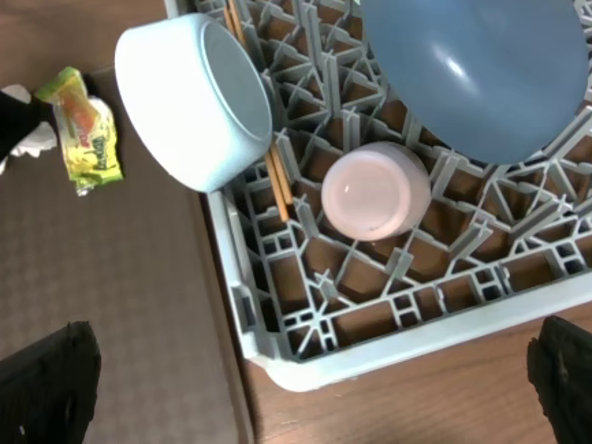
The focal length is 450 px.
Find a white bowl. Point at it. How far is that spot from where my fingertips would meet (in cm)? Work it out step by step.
Where the fingertips would meet: pixel (306, 358), depth ≈ 9.5 cm
White bowl: pixel (194, 97), depth ≈ 25.1 cm
Forward = object depth - fingertip depth = 25.1 - 9.5 = 15.6 cm
Right of the fingertips ≈ -6.3 cm
Down from the fingertips ≈ -9.0 cm
Total distance = √(forward² + right² + down²) = √(15.6² + (-6.3)² + (-9.0)²) = 19.1 cm
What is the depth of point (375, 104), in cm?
40.6
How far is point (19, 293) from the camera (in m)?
0.39
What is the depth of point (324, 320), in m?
0.34
